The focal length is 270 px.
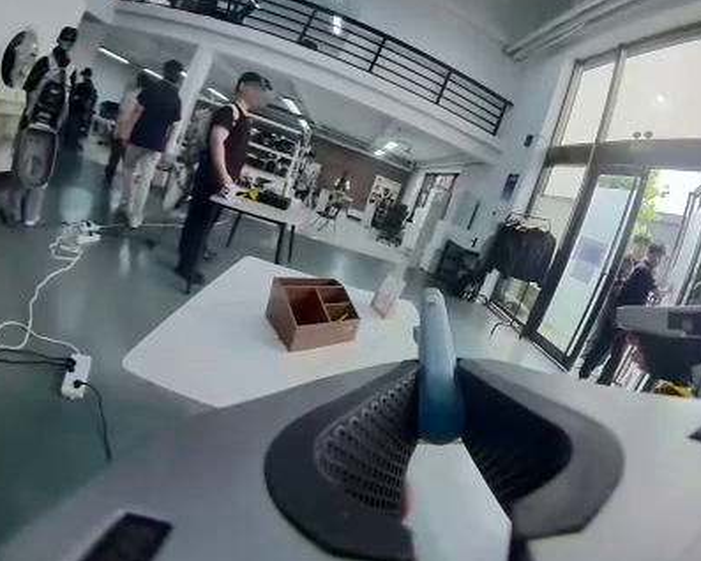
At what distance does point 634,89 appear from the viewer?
151.5cm

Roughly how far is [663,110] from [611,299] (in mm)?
2320

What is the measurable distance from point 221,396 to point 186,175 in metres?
2.05

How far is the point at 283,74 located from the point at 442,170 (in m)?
3.66

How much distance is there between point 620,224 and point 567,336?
142.8 centimetres

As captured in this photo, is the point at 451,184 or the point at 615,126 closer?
the point at 615,126

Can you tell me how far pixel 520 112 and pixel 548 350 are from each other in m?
4.01

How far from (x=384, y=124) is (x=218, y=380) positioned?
5429 millimetres

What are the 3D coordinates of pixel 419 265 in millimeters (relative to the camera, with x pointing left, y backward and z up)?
(-1312, -5058, 273)

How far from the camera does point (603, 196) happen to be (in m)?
2.10

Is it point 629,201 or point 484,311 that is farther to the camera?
point 484,311

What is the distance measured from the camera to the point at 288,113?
5.38 meters

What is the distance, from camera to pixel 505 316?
11.309 ft

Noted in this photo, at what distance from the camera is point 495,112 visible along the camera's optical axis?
378.7 centimetres

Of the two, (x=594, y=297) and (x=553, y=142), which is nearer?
(x=594, y=297)

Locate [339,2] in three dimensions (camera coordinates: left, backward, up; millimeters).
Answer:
(569, -3293, 4758)

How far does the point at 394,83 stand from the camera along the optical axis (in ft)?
11.71

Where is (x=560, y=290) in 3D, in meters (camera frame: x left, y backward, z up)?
(-2.528, -2.635, -0.217)

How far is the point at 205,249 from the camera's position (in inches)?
98.73

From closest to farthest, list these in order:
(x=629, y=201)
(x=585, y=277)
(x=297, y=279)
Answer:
(x=297, y=279)
(x=629, y=201)
(x=585, y=277)

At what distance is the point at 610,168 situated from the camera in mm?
1934

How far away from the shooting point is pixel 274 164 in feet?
13.64

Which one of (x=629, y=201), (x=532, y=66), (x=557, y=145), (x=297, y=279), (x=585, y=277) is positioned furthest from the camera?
(x=532, y=66)
